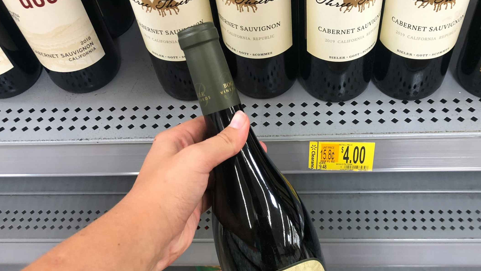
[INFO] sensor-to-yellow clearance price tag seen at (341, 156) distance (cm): 50
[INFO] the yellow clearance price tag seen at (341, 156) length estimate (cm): 6
